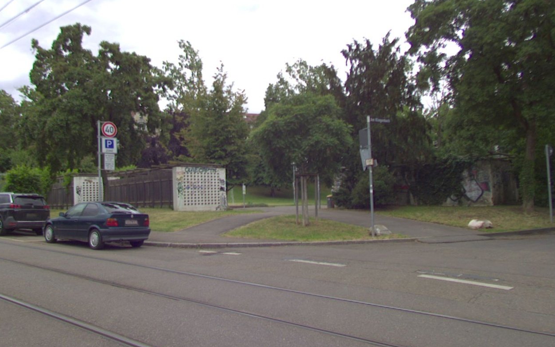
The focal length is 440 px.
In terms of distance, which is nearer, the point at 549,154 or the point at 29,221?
the point at 29,221

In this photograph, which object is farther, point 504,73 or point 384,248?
point 504,73

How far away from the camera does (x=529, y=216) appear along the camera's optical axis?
64.1ft

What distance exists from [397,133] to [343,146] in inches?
373

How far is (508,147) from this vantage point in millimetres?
32798

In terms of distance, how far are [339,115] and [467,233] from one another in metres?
5.91

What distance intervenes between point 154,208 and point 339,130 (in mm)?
14977

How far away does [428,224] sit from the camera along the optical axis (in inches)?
725

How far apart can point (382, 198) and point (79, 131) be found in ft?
48.2

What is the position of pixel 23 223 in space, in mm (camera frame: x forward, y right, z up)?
(15850, -9635, -1834)

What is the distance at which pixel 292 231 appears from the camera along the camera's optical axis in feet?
52.6

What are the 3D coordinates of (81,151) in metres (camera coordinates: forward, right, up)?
(21.08, -9.73, 1.05)

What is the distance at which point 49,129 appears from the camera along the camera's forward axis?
1777 cm

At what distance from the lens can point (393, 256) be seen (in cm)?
1146

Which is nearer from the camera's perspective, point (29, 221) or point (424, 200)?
point (29, 221)

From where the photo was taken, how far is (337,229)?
54.2 feet

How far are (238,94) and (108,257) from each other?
86.8ft

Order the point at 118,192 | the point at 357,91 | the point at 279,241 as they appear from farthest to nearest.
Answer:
the point at 118,192, the point at 357,91, the point at 279,241

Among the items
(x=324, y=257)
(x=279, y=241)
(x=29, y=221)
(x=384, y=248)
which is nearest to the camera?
(x=324, y=257)

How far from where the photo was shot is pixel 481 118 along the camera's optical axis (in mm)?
19595

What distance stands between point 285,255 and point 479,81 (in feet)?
40.3

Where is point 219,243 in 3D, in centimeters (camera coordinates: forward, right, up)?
(1395, -187, -218)

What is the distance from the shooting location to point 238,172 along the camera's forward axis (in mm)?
34976
